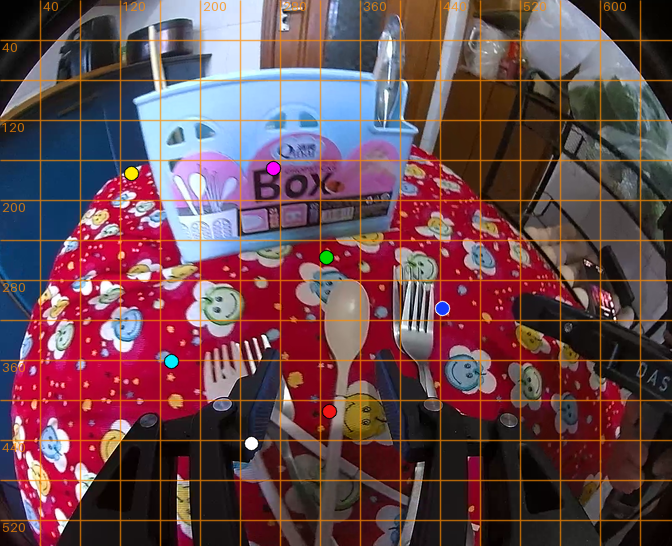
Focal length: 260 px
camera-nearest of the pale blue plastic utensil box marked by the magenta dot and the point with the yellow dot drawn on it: pale blue plastic utensil box marked by the magenta dot
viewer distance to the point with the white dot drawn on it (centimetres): 6.5
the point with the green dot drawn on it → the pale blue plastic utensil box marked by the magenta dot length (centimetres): 7.4
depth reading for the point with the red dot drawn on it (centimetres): 12.7
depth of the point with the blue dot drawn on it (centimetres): 17.7
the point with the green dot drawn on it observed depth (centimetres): 18.8
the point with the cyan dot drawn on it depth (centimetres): 13.4
